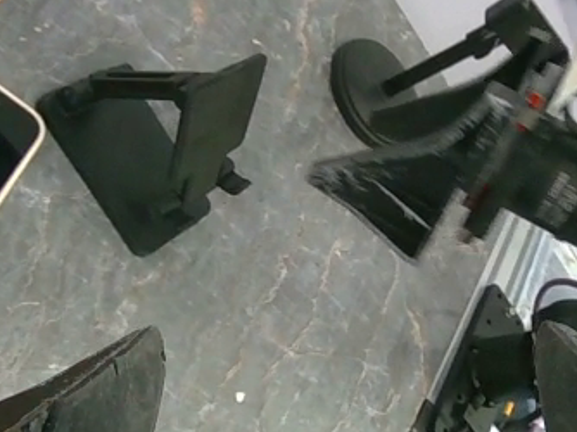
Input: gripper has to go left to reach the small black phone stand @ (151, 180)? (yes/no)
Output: Yes.
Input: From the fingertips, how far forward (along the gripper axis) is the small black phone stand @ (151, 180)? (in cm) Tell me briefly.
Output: 23.9 cm or so.
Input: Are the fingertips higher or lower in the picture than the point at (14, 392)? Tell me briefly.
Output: In the picture, the fingertips appear higher than the point at (14, 392).
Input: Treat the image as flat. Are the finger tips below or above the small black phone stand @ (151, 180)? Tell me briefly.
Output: The finger tips appear below the small black phone stand @ (151, 180) in the image.
